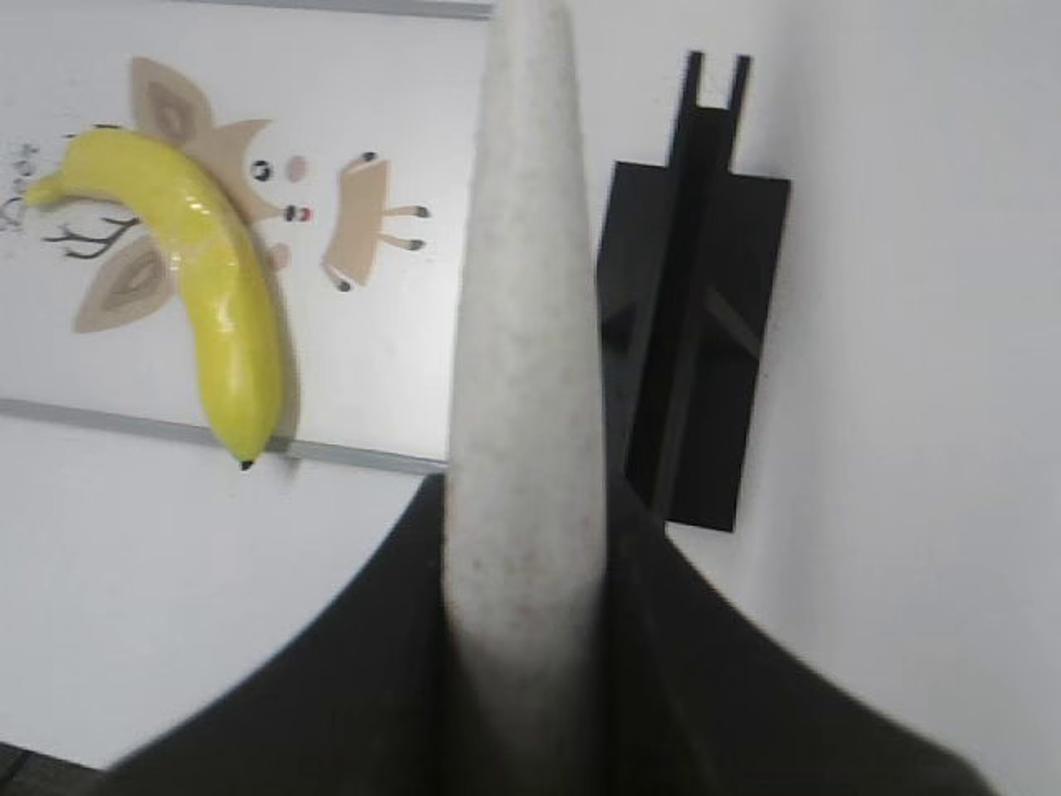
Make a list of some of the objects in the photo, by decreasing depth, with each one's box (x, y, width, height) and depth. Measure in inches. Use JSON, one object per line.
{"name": "white deer print placemat", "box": [0, 0, 486, 459], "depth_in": 15.1}
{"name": "yellow banana", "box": [25, 129, 258, 340], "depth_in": 14.0}
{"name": "black plastic part", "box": [597, 53, 194, 478], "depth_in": 9.5}

